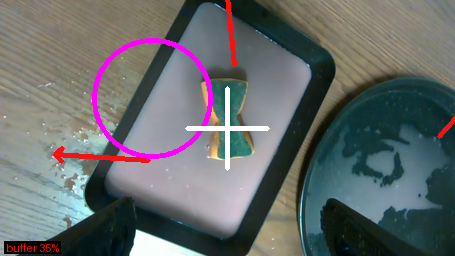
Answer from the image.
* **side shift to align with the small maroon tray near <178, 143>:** 5.9 centimetres left
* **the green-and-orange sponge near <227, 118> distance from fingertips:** 16.5 centimetres
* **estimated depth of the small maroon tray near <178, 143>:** 27.2 centimetres
